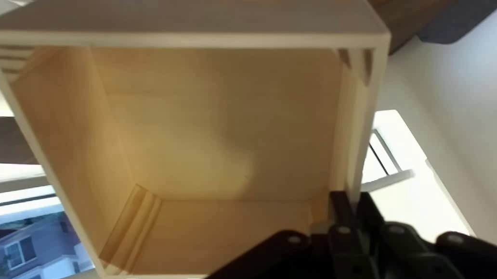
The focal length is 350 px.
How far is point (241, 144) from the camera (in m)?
0.217
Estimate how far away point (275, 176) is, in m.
0.233
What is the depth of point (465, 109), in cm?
152.9
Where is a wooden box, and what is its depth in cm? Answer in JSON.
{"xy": [192, 104], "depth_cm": 19.9}
